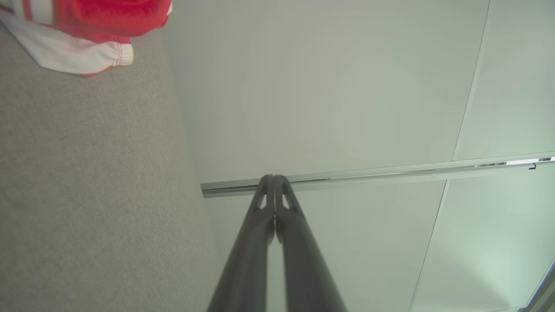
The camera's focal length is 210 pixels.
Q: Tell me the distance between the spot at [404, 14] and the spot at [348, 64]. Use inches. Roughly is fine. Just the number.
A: 7
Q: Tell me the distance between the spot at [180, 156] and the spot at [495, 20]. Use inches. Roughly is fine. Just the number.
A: 30
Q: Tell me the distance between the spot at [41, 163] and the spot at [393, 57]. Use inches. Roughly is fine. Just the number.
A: 24
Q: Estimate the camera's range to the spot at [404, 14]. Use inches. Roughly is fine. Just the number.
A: 19
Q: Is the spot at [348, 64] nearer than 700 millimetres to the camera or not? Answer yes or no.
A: yes
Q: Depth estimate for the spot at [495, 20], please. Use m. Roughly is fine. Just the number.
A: 0.47
